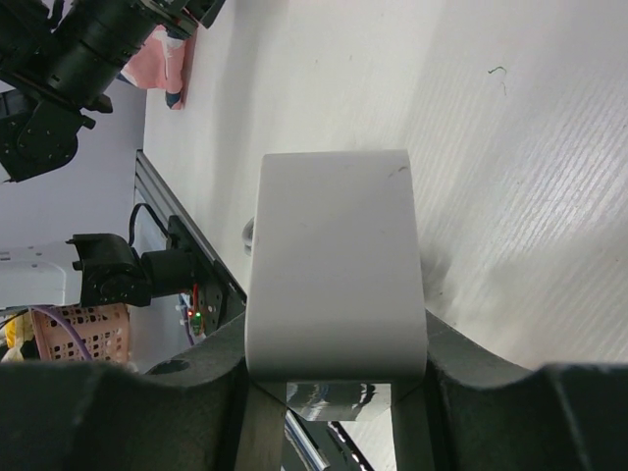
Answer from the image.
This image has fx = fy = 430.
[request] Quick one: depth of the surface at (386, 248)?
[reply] That's 7.5 cm.
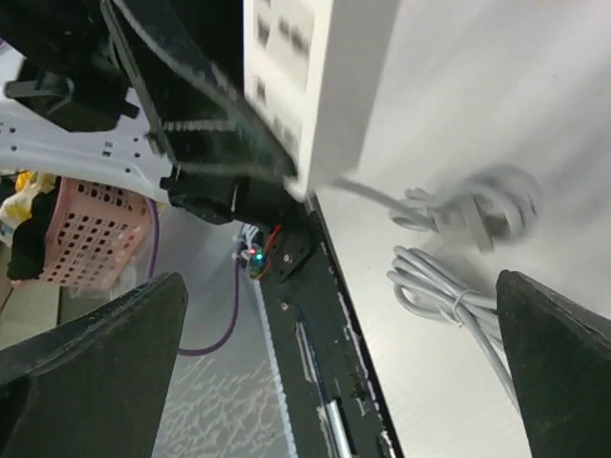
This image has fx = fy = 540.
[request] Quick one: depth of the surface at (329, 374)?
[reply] That's 52.4 cm.
